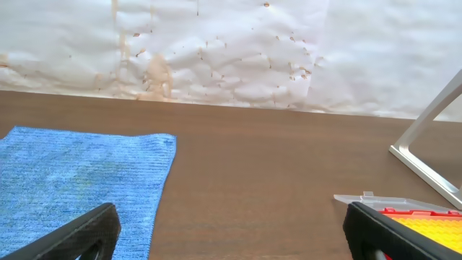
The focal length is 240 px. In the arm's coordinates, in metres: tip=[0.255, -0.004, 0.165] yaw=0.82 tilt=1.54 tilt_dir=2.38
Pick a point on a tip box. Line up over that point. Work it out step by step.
Tip box: pixel (414, 215)
Going straight down, the gripper lands: below the picture
Error right in the picture: about 0.206 m
Error up in the picture: about 0.119 m
Picture right, in the arm's axes = (cos(yaw), sin(yaw)) = (cos(0.82), sin(0.82)) = (0.682, 0.731)
Picture up, in the arm's axes = (-sin(yaw), cos(yaw)) = (-0.731, 0.682)
Move = error right * picture right + error up * picture up = 0.206 * (0.682, 0.731) + 0.119 * (-0.731, 0.682) = (0.054, 0.232) m
New position = tip + move = (0.255, -0.004) + (0.054, 0.232) = (0.309, 0.228) m
Length of the move = sqrt(0.054^2 + 0.232^2) = 0.238 m
Lined up before moving (within 0.02 m)? 0.238 >= 0.02, so no
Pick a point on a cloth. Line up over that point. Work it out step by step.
Cloth: pixel (79, 173)
Going straight down, the gripper lands: below the picture
Error right in the picture: about -0.213 m
Error up in the picture: about 0.195 m
Picture right, in the arm's axes = (cos(yaw), sin(yaw)) = (cos(0.82), sin(0.82)) = (0.682, 0.731)
Picture up, in the arm's axes = (-sin(yaw), cos(yaw)) = (-0.731, 0.682)
Move = error right * picture right + error up * picture up = -0.213 * (0.682, 0.731) + 0.195 * (-0.731, 0.682) = (-0.288, -0.023) m
New position = tip + move = (0.255, -0.004) + (-0.288, -0.023) = (-0.033, -0.027) m
Length of the move = sqrt((-0.288)^2 + (-0.023)^2) = 0.289 m
Lined up before moving (within 0.02 m)? 0.289 >= 0.02, so no
